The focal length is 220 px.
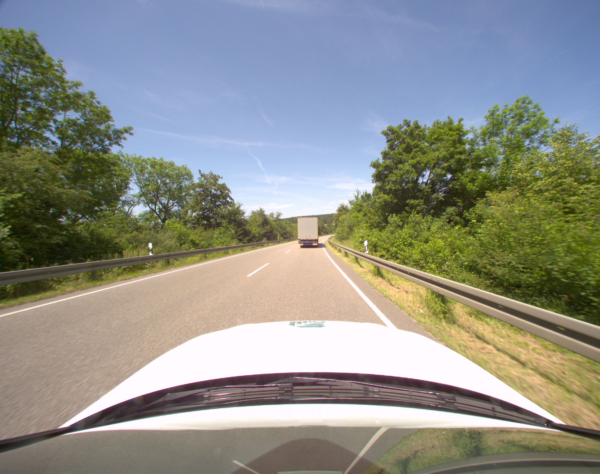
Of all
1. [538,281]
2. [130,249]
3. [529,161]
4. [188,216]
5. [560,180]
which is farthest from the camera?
[188,216]

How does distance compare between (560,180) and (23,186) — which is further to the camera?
(560,180)

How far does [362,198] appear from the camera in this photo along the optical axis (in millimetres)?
38460

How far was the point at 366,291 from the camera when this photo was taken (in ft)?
20.1

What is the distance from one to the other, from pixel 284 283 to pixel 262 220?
133ft

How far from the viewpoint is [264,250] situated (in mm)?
24636

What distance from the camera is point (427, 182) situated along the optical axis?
18381 millimetres

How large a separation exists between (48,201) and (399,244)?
16701mm

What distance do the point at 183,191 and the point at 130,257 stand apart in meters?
30.8

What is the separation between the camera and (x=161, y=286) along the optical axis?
711cm

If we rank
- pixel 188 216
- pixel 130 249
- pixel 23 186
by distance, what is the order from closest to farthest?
1. pixel 23 186
2. pixel 130 249
3. pixel 188 216

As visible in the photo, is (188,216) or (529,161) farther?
(188,216)

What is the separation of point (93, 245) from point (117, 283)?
5613 millimetres

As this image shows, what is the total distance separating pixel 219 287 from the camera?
676 centimetres

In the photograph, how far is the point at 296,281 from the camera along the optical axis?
7.64m

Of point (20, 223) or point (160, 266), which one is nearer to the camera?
point (20, 223)

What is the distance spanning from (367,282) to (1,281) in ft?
30.9

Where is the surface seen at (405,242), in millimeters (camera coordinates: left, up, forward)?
(-6031, -396, 13419)

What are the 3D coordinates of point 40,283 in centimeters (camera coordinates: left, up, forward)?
(882, -158, 751)

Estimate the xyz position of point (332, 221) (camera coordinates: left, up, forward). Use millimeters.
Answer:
(-9456, 4603, 73876)

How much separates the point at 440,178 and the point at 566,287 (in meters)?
12.9

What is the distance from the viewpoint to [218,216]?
32.4m

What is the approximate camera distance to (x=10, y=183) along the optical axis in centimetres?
825
